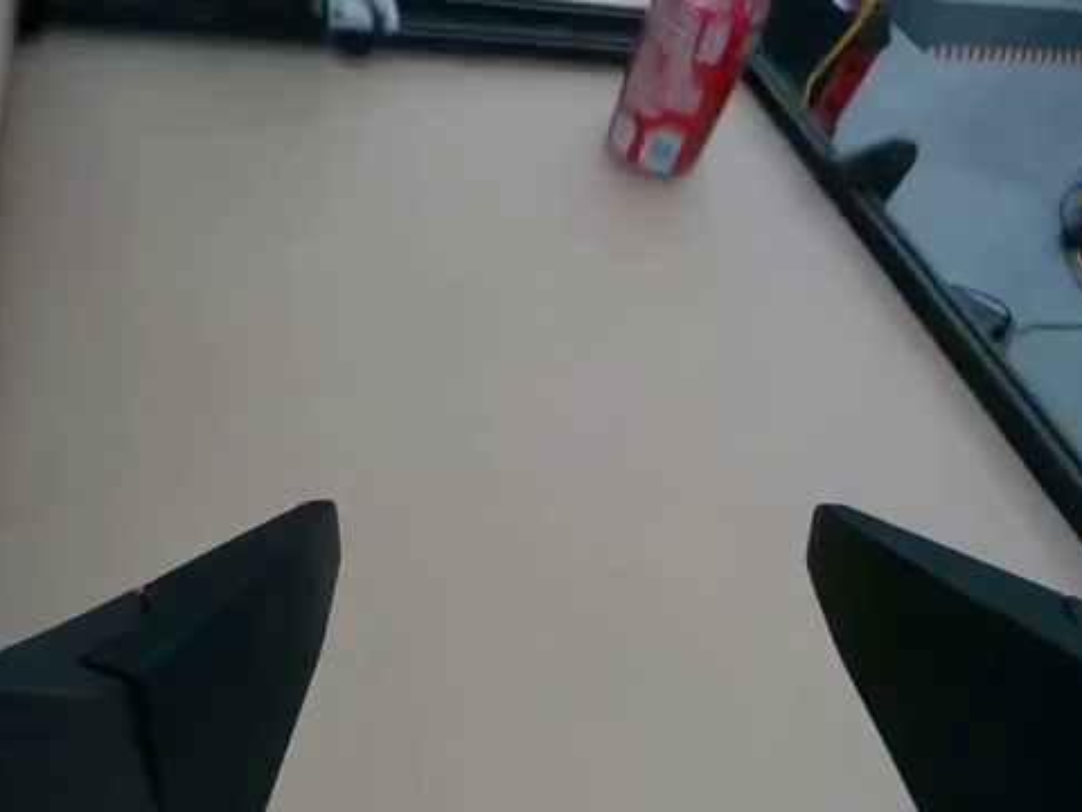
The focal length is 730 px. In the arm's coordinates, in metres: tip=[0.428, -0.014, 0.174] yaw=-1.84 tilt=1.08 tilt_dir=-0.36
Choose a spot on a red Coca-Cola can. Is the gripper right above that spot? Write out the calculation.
Red Coca-Cola can: at (684, 71)
Going straight down, the gripper lands at: (447, 806)
Error right in the image: about 0.104 m
Error up in the image: about 0.368 m
Image right, in the arm's axes = (cos(yaw), sin(yaw)) = (cos(-1.84), sin(-1.84)) = (-0.266, -0.964)
Image up, in the arm's axes = (-sin(yaw), cos(yaw)) = (0.964, -0.266)
Move = error right * image right + error up * image up = 0.104 * (-0.266, -0.964) + 0.368 * (0.964, -0.266) = (0.327, -0.198) m
Goal = tip + move = (0.428, -0.014) + (0.327, -0.198) = (0.755, -0.212) m
Distance to move = sqrt(0.327^2 + (-0.198)^2) = 0.382 m
Lined up (within 0.02 m)? 0.382 >= 0.02, so no
